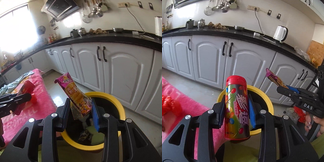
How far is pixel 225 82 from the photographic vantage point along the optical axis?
833 mm

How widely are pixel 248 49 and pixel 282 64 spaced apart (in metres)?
0.334

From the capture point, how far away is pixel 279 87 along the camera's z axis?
177 millimetres

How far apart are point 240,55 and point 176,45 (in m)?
0.800

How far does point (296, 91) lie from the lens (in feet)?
0.571

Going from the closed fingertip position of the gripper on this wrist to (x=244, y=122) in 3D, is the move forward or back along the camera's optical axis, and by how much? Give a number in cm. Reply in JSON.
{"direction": "back", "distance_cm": 4.7}

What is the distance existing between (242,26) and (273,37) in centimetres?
46.3

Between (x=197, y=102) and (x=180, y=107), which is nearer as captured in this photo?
(x=180, y=107)

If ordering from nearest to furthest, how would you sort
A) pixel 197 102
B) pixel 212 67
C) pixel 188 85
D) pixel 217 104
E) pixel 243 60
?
pixel 217 104
pixel 197 102
pixel 243 60
pixel 212 67
pixel 188 85

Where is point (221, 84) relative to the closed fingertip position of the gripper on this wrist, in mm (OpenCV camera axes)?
(-236, 7, 730)

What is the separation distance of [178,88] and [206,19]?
1.165 m

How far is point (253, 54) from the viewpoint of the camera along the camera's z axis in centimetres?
60.1

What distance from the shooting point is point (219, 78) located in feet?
2.651

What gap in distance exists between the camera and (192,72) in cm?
81.8

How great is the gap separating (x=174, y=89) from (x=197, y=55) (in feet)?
1.851

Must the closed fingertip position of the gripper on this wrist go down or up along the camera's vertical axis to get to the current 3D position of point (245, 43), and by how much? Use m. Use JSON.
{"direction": "up", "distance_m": 0.324}

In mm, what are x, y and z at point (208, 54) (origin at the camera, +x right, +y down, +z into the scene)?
(-319, -256, 642)

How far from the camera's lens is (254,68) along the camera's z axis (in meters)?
0.683

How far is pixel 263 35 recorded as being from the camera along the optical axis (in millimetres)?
806

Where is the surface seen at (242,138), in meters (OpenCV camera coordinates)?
(0.001, 0.068, 0.072)

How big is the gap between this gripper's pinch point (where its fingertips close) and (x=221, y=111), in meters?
0.051

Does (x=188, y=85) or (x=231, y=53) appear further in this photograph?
(x=188, y=85)

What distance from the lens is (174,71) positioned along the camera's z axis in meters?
0.867

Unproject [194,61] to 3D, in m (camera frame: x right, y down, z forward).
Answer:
(-0.530, -0.219, 0.708)

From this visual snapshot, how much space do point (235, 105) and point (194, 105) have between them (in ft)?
0.669

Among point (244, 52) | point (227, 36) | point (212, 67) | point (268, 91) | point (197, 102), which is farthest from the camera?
point (268, 91)
